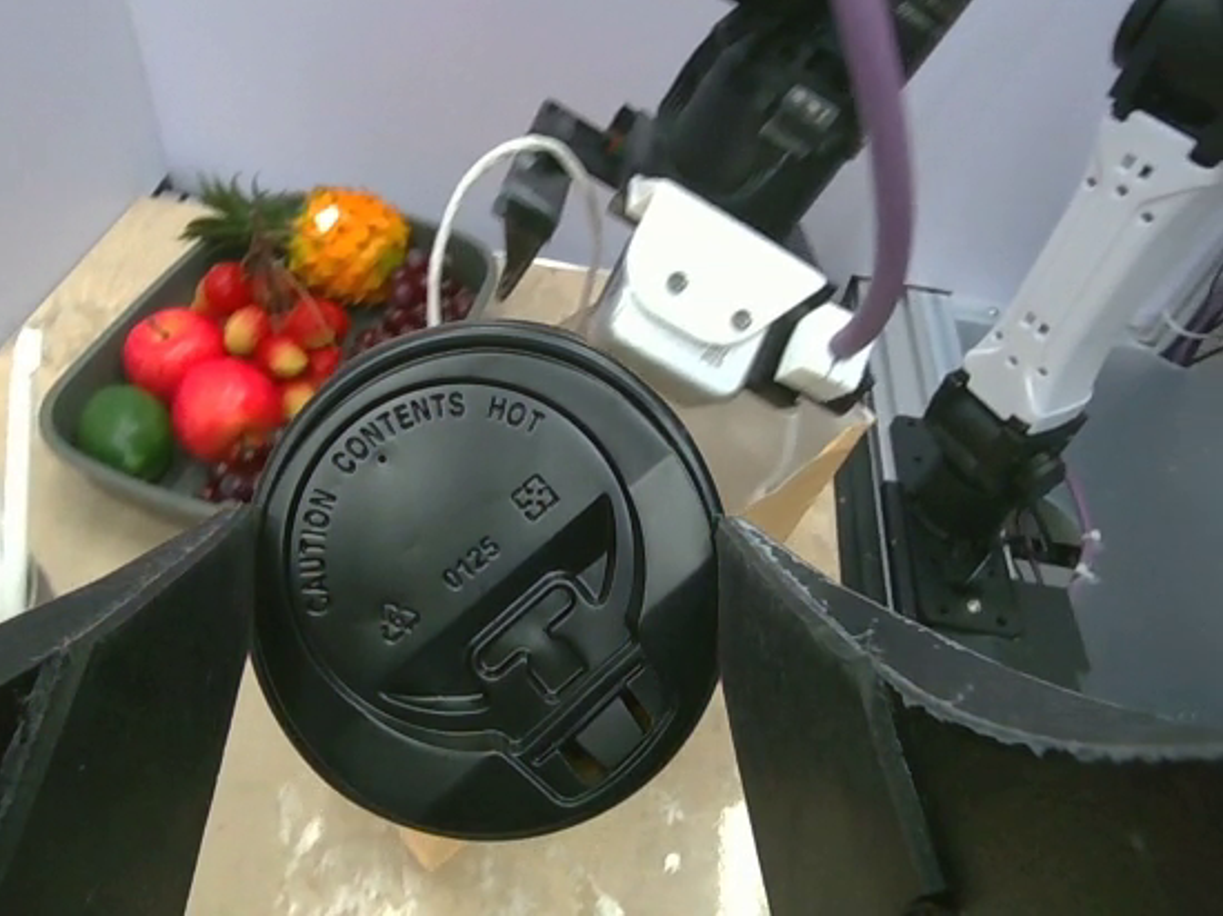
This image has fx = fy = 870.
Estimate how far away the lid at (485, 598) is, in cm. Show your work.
Actual size ≈ 8.4 cm
Edge pixels: (482, 839), (490, 323)
Size in pixels = √((490 - 482)² + (839 - 323)²) = 516 px
Distance = focal length × actual size / size in pixels = 870 × 8.4 / 516 = 14.2 cm
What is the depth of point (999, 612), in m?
0.604
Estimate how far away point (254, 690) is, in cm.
53.8
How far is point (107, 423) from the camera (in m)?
0.598
